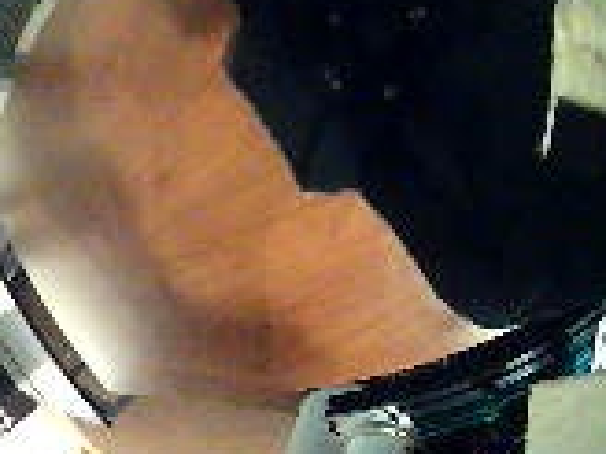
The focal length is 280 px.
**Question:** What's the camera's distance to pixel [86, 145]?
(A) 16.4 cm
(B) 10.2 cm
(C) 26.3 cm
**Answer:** C

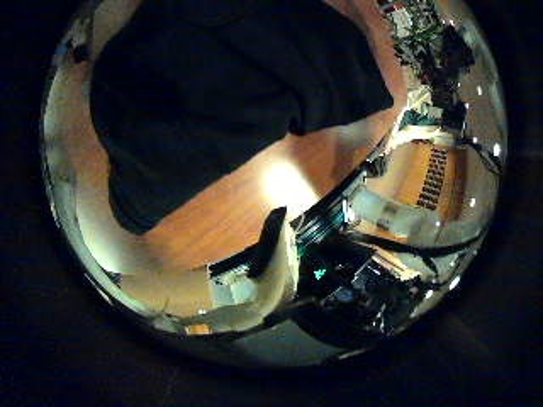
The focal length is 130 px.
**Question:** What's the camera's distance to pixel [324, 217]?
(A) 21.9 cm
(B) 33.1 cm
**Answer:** B

